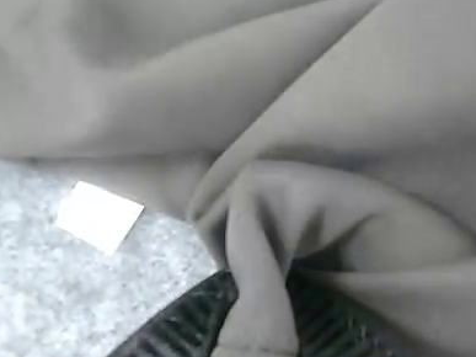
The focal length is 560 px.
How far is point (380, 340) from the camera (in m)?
0.116
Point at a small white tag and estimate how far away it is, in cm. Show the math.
Position in the image: (99, 217)
Edges: (66, 197), (128, 232)
Span in pixels = √((128 − 66)² + (232 − 197)²) = 71 px
Actual span ≈ 1.5 cm
Distance = focal length × actual span ÷ span in pixels = 560 × 1.5 ÷ 71 = 11.8 cm
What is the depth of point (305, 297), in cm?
13.4
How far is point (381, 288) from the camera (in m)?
0.139
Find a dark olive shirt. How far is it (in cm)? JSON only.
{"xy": [426, 100], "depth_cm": 13.1}
